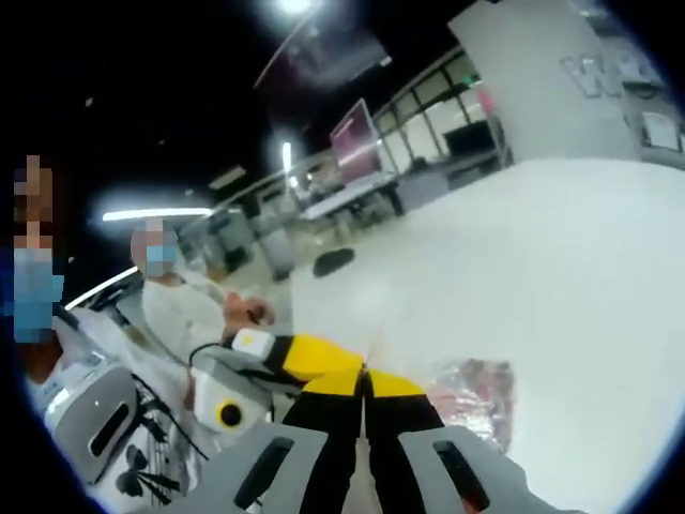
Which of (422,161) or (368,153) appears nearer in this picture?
(368,153)

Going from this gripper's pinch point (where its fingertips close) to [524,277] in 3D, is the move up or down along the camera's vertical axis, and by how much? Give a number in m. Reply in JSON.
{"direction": "up", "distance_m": 0.040}

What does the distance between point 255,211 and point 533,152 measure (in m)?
4.57

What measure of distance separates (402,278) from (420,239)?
5.93 inches

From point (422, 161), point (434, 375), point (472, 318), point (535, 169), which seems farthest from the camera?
point (422, 161)

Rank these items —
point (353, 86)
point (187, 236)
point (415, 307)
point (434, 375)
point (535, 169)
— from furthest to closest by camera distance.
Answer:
point (187, 236) → point (535, 169) → point (353, 86) → point (415, 307) → point (434, 375)

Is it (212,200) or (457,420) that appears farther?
(212,200)

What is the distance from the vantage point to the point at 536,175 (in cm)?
52.7

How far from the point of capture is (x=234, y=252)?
12.871 feet

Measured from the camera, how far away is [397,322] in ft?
0.83

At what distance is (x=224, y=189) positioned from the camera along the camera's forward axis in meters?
3.80

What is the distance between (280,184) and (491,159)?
3688 mm

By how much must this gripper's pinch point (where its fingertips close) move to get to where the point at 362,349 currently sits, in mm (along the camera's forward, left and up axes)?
(108, 5, -37)

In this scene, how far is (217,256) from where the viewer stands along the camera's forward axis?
380.0cm

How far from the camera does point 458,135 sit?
8.797ft

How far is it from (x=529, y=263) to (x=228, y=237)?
4541 millimetres

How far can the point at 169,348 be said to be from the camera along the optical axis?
0.42m

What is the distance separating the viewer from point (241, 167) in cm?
378.7

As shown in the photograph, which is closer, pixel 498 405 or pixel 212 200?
pixel 498 405

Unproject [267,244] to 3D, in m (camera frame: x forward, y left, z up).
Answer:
(3.621, 1.504, 0.342)

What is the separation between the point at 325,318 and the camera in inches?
13.01

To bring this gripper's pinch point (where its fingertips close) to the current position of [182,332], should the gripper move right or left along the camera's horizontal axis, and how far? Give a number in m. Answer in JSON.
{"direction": "left", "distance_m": 0.503}

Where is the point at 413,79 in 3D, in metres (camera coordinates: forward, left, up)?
(3.210, -1.116, 3.598)

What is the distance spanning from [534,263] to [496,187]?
18.54 inches

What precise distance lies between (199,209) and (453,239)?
476.6cm

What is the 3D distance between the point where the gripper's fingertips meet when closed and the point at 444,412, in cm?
7.2

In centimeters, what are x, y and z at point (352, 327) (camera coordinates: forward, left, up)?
(28.2, 0.4, -7.9)
